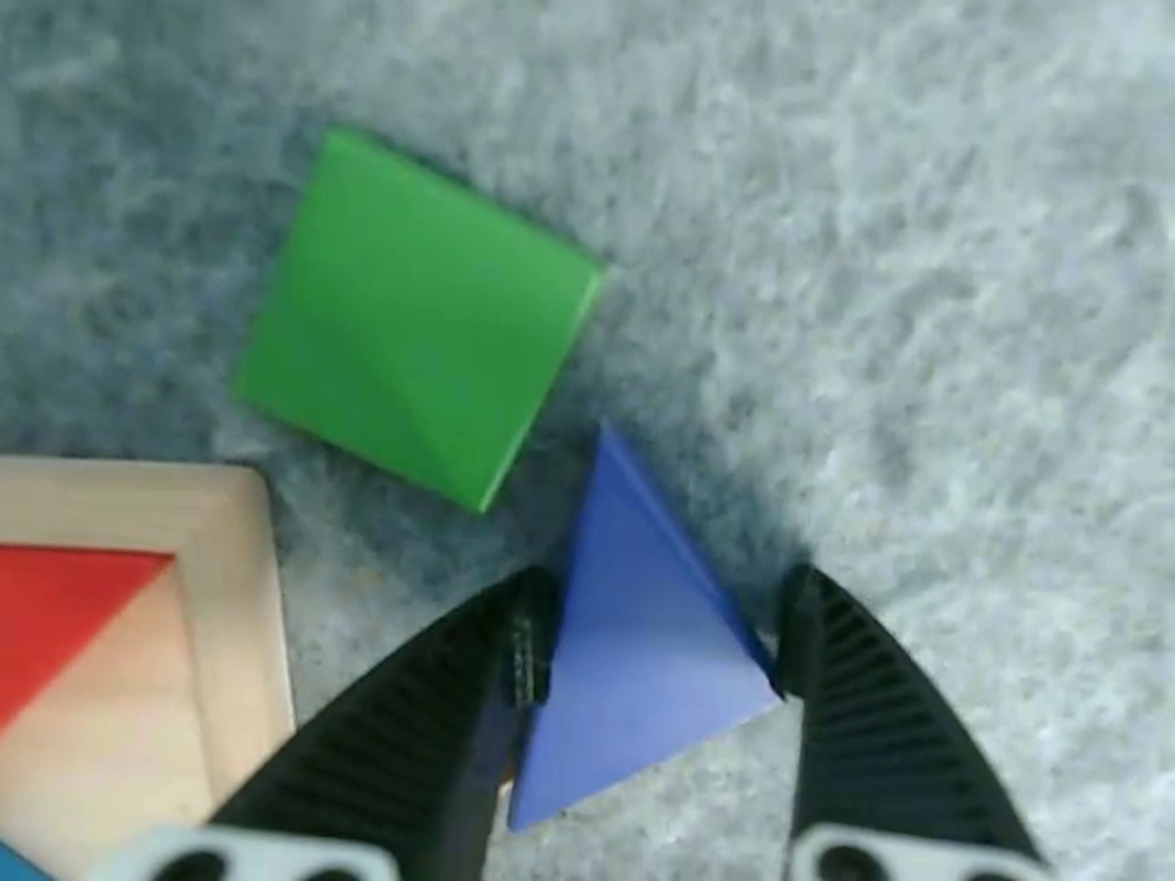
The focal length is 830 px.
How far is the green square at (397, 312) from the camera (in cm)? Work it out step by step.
True size ≈ 3.4 cm
Endpoints: (281, 258), (549, 384)
Size in the image = √((549 - 281)² + (384 - 258)²) = 296 px
Depth = focal length · true size / size in the image = 830 · 3.4 / 296 = 9.5 cm
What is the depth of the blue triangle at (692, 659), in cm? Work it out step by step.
True size ≈ 2.8 cm
Endpoints: (562, 628), (767, 678)
Size in the image = √((767 - 562)² + (678 - 628)²) = 211 px
Depth = focal length · true size / size in the image = 830 · 2.8 / 211 = 11.0 cm
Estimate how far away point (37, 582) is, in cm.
11.3
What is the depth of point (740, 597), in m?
0.119
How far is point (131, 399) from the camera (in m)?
0.114
